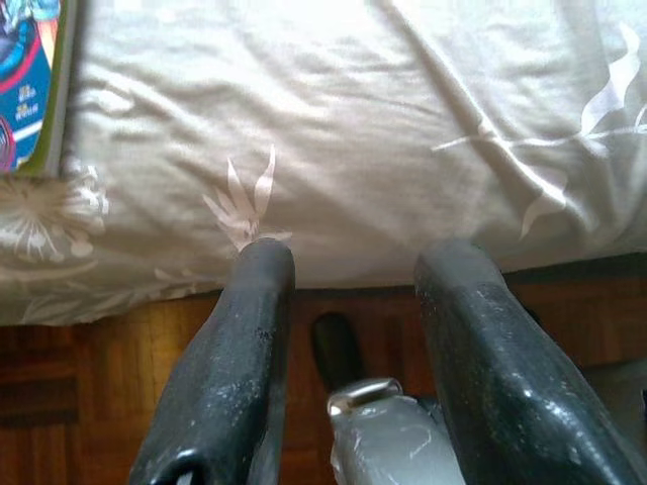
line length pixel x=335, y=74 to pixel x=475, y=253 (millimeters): 135
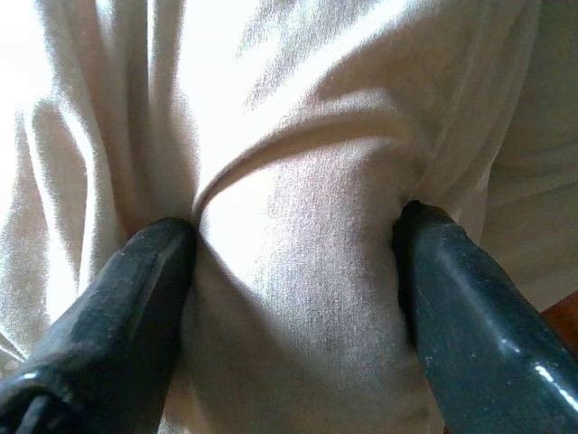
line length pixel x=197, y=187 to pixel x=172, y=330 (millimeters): 33
